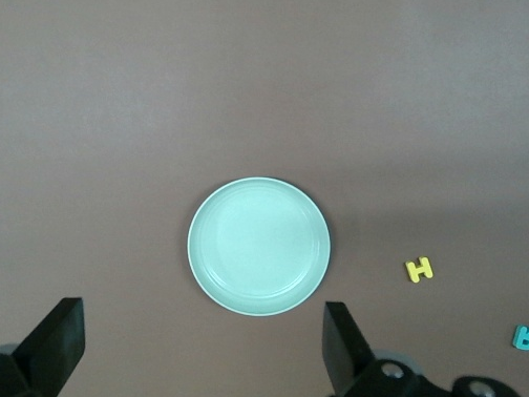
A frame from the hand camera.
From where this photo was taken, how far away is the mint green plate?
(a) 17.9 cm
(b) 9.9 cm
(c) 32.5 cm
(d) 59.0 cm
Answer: (d) 59.0 cm
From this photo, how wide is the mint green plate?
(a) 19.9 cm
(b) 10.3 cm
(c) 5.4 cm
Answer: (a) 19.9 cm
